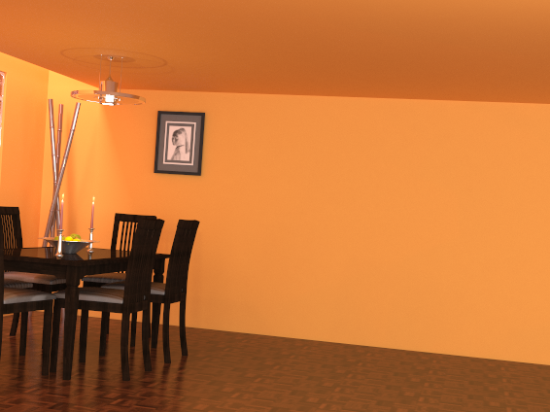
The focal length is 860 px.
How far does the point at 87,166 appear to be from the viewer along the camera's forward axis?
21.2ft

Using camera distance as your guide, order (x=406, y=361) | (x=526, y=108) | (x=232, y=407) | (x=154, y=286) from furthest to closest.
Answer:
1. (x=526, y=108)
2. (x=406, y=361)
3. (x=154, y=286)
4. (x=232, y=407)

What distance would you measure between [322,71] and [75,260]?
1.87m

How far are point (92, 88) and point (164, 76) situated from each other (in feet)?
3.44

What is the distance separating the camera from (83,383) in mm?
4056

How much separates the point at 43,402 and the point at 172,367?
1.09m

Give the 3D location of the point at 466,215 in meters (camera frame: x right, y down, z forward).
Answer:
(1.29, 0.06, 5.82)

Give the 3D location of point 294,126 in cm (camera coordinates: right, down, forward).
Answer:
(14, -56, 611)

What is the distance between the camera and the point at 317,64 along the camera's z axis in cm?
484

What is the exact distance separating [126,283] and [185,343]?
0.94m

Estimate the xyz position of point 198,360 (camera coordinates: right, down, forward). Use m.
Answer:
(-0.44, 0.88, 4.88)

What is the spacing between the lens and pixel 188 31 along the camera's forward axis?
4181 millimetres

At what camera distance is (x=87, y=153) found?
6474 millimetres

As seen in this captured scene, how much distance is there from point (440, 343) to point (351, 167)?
1.35 m

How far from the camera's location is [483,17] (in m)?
3.52

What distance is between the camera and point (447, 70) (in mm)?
4750

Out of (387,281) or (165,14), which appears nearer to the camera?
(165,14)

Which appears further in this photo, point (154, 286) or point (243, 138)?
point (243, 138)

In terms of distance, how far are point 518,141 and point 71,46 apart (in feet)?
9.65

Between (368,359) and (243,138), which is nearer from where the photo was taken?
(368,359)

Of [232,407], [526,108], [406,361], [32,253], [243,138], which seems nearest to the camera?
[232,407]

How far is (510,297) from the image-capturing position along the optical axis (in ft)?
18.8

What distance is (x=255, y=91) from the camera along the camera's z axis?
240 inches
